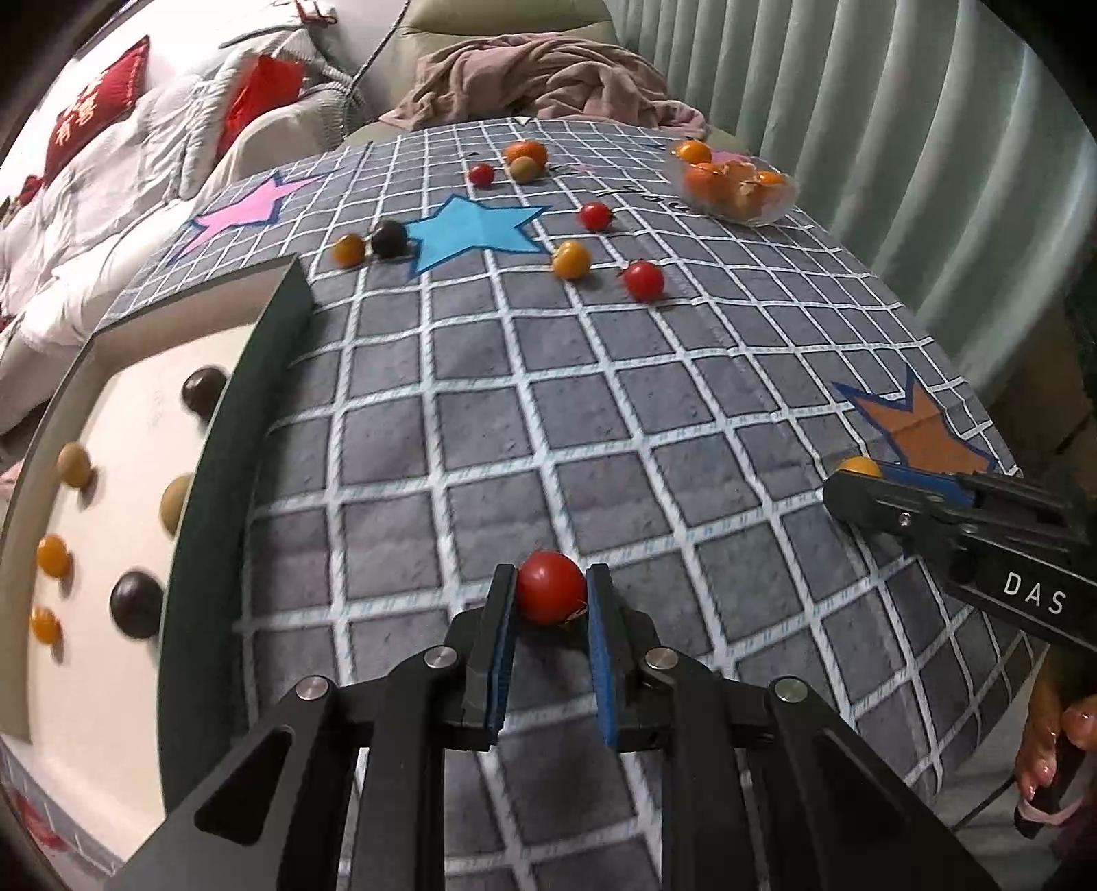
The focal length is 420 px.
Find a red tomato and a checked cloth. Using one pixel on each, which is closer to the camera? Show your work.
Red tomato: pixel (550, 587), depth ~ 11.1 cm
Checked cloth: pixel (617, 425), depth ~ 16.7 cm
Compare the depths: 11.1 < 16.7
Closer to the camera: red tomato
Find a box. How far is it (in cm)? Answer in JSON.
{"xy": [226, 438], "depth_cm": 12.3}
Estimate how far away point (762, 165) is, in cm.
29.9
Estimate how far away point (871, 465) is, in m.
0.135
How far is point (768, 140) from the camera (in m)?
0.672
